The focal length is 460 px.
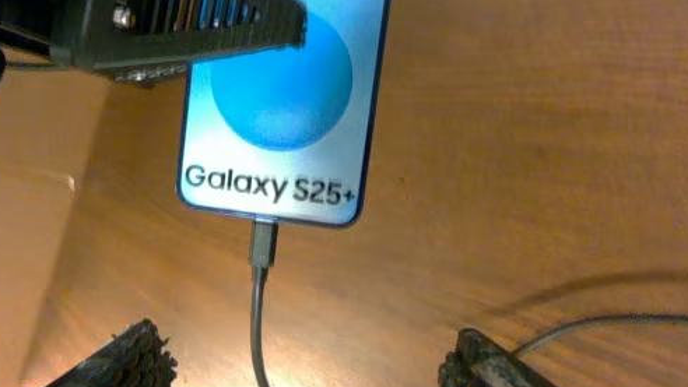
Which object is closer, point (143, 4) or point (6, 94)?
point (143, 4)

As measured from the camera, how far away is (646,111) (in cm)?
27.4

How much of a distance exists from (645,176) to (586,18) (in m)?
0.114

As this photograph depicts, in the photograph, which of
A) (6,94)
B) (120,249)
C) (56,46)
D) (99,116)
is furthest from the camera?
(99,116)

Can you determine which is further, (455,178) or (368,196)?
(368,196)

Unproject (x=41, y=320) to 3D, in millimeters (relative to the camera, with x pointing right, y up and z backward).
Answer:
(-548, -231, -784)

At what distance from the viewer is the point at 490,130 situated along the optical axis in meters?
0.332

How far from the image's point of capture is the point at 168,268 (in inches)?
21.85

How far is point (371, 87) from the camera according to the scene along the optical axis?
170 millimetres

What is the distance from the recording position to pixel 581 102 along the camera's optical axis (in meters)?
0.298

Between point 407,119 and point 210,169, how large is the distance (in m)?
0.235

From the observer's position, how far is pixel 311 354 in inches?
15.16

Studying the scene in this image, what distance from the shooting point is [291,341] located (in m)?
0.402

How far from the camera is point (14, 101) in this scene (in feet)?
2.349

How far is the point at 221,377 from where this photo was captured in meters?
0.449

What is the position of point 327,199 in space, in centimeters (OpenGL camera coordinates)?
(-0.6, -0.2, -17.5)

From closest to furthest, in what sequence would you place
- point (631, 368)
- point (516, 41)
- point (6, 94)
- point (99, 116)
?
point (631, 368) → point (516, 41) → point (6, 94) → point (99, 116)

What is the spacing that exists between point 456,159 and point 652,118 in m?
0.120

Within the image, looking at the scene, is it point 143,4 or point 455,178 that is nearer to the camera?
point 143,4

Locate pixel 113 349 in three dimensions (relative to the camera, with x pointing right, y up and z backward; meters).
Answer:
(-0.040, -0.027, -0.076)

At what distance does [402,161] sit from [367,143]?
20.3 centimetres

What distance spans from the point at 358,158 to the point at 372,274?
0.682 ft

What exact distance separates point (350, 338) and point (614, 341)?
7.12 inches
